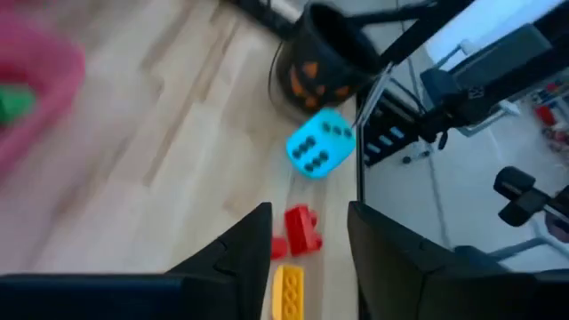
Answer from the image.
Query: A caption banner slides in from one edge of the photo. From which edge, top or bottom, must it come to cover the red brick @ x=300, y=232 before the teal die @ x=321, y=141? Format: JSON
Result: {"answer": "bottom"}
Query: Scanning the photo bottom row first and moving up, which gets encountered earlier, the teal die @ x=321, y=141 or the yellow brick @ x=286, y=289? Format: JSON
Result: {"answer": "the yellow brick"}
